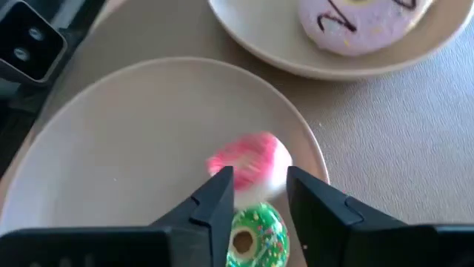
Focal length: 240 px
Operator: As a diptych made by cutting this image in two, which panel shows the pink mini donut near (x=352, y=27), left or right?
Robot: Right
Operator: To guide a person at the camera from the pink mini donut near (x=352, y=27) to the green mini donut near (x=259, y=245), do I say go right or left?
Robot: Left
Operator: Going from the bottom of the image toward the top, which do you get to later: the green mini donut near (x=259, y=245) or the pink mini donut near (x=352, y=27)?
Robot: The pink mini donut
